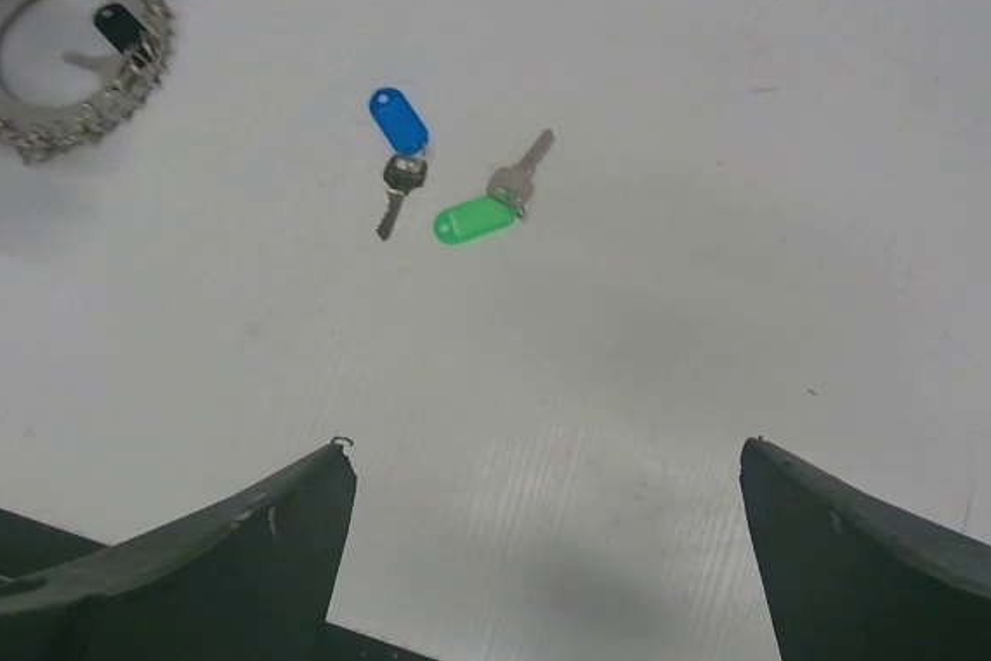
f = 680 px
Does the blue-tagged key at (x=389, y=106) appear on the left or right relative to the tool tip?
The blue-tagged key at (x=389, y=106)? left.
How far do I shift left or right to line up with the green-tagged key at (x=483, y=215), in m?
Something like 0.037 meters to the left.
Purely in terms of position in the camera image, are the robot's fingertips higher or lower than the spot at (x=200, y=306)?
In the camera image, the robot's fingertips appear lower than the spot at (x=200, y=306).
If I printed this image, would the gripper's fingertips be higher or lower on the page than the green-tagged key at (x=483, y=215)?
The gripper's fingertips are lower in the image.
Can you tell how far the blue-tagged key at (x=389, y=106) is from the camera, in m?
Roughly 0.392 meters.
